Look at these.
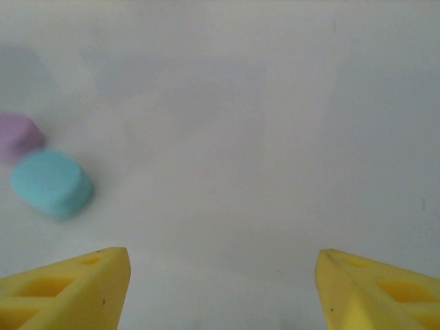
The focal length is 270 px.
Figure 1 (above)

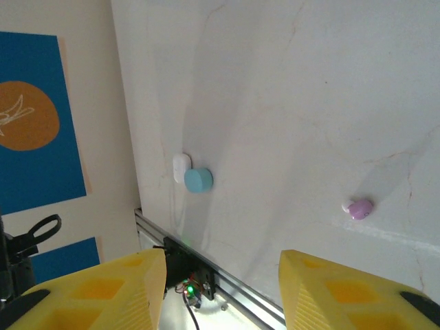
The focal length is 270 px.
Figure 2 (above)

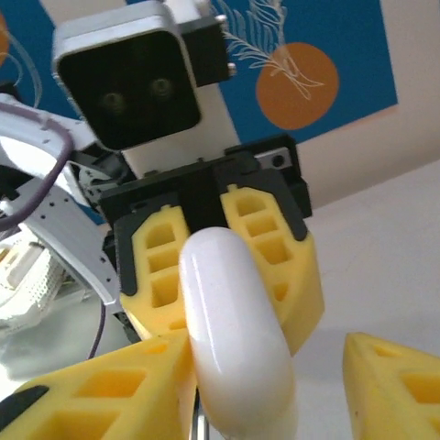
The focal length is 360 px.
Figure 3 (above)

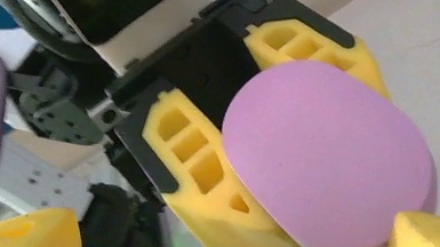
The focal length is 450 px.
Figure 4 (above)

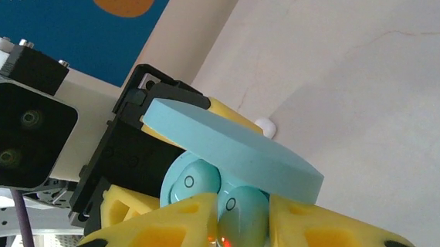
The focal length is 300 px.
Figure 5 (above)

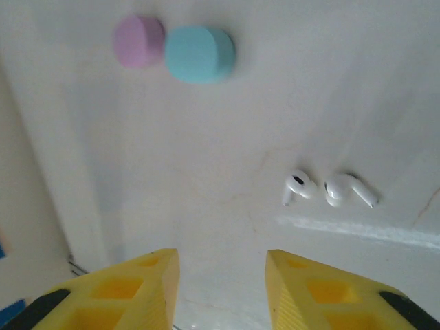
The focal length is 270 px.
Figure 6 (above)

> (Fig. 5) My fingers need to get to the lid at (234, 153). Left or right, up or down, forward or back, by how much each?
0.3 cm to the left, 2.4 cm up, 0.4 cm back
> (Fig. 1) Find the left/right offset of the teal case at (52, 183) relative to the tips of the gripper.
11.7 cm to the left
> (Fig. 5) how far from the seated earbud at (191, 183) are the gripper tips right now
2.2 cm
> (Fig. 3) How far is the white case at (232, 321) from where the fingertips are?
2.0 cm
